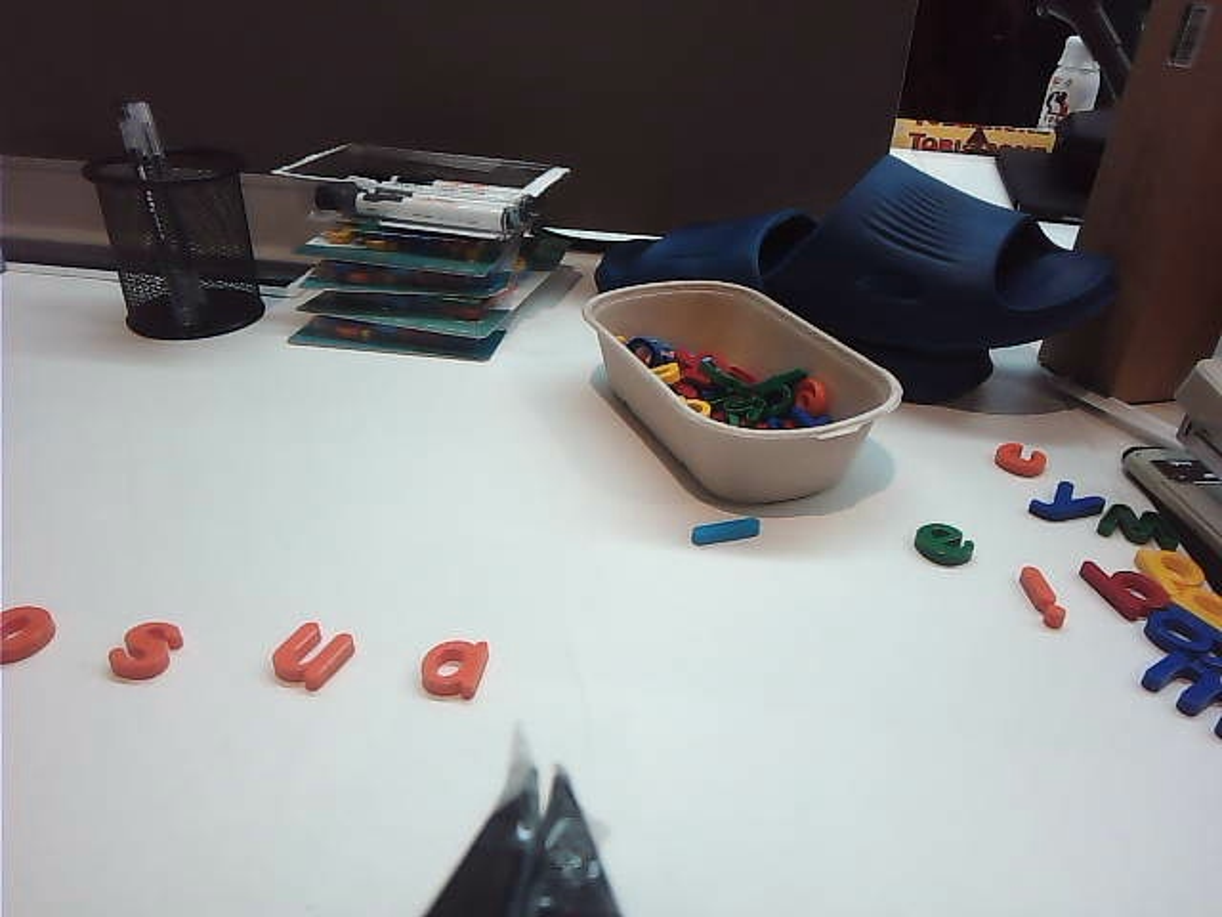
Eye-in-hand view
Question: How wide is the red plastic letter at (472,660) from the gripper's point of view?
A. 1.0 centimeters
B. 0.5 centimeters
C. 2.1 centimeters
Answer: C

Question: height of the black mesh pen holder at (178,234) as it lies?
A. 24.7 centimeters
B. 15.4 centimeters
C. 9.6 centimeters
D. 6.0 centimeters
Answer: C

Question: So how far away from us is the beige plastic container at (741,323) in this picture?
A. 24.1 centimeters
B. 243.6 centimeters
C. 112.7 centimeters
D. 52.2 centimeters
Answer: D

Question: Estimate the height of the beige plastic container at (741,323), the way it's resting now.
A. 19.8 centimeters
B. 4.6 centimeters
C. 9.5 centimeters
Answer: B

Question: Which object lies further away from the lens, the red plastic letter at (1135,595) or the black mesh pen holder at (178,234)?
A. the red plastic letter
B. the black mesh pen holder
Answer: B

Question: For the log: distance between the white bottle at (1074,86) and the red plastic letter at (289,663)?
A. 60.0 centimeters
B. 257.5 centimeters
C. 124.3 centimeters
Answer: C

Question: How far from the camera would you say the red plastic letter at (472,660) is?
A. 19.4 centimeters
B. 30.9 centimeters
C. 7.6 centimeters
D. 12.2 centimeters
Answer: B

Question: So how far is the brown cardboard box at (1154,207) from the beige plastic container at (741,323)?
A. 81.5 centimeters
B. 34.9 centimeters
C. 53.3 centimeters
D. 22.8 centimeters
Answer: D

